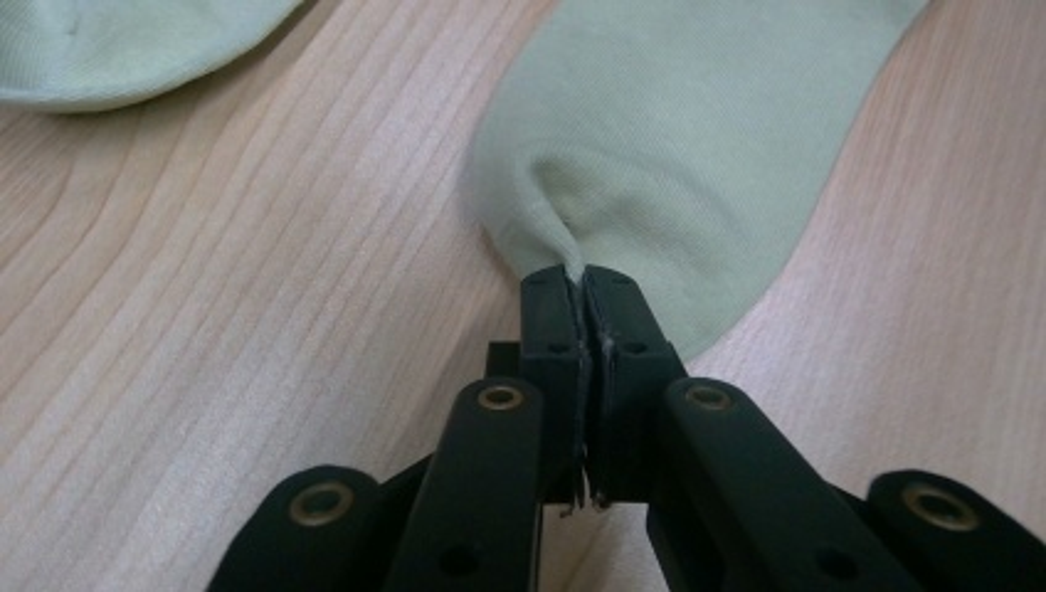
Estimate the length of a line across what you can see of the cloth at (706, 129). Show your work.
Actual span ≈ 7.9 cm
Edges: (534, 37), (821, 191)
Span in pixels = √((821 − 534)² + (191 − 37)²) = 326 px
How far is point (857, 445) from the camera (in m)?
0.110
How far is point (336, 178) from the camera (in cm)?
12.2
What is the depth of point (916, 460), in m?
0.109
